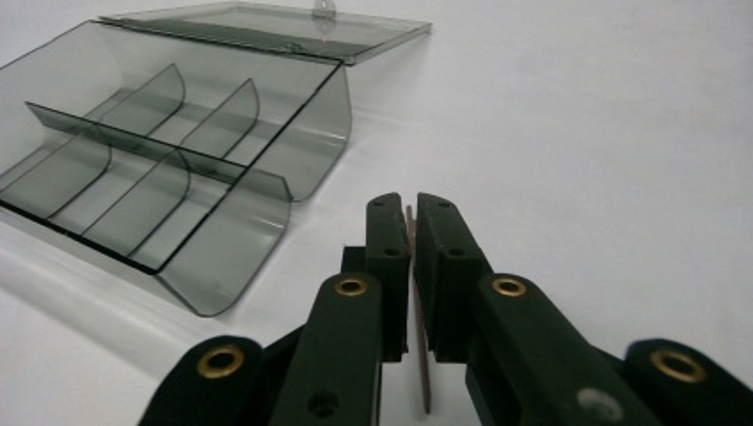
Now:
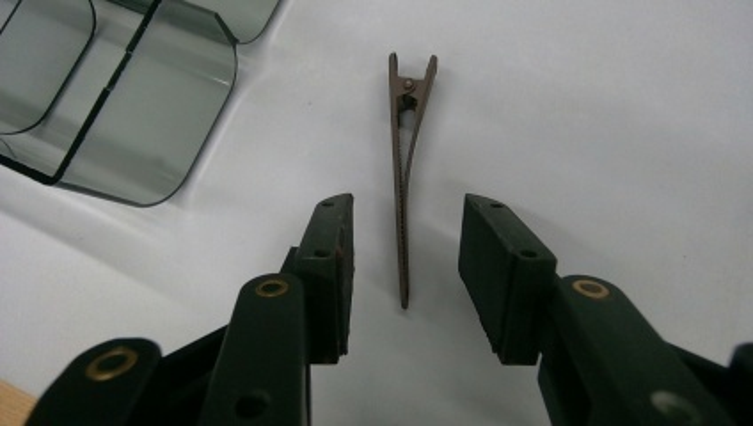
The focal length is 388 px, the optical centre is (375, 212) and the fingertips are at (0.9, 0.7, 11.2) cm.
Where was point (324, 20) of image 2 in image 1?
[356, 188]
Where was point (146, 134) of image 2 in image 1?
[210, 265]
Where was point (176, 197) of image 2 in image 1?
[225, 315]
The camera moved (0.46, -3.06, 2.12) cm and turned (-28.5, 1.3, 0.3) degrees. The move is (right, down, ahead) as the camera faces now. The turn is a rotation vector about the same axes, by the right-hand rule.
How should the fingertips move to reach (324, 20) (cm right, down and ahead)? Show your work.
Match in image 1: (356, 188)
Lens distortion: small
Without the rotation = (356, 188) rotated by (28.5, -1.3, -0.3) degrees = (342, -31)
Parallax in y = -31 - 20 = -51 px
Pixels from centre = -31 - 212 = -243 px
Depth = (focal length * move down - pixels from centre * move ahead) / parallax = (388 * (-3.06) - (-243) * 2.12) / (-51) = (-1187.28 - (-515.16)) / (-51) = -672.12 / (-51) = 13.2 cm
Right of the camera = (x - centre x) * depth / focal length = (324 - 375) * 13.2 / 388 = -1.7 cm
Down from the camera = (y - centre y) * depth / focal length = (20 - 212) * 13.2 / 388 = -6.5 cm
From the fingertips = (right, down, depth) - fingertips = (-1.7, -6.5, 13.2) - (0.9, 0.7, 11.2) = (-2.6, -7.2, 2.0) cm
Between the fingers? no
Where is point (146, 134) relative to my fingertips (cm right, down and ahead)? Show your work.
Match in image 1: (210, 265)
Lens distortion: small
Without the rotation = (210, 265) rotated by (28.5, -1.3, -0.3) degrees = (189, 66)
Parallax in y = 66 - 134 = -68 px
Pixels from centre = 66 - 212 = -146 px
Depth = (focal length * move down - pixels from centre * move ahead) / parallax = (388 * (-3.06) - (-146) * 2.12) / (-68) = (-1187.28 - (-309.52)) / (-68) = -877.76 / (-68) = 12.9 cm
Right of the camera = (x - centre x) * depth / focal length = (146 - 375) * 12.9 / 388 = -7.6 cm
Down from the camera = (y - centre y) * depth / focal length = (134 - 212) * 12.9 / 388 = -2.6 cm
From the fingertips = (right, down, depth) - fingertips = (-7.6, -2.6, 12.9) - (0.9, 0.7, 11.2) = (-8.5, -3.3, 1.7) cm
Between the fingers? no
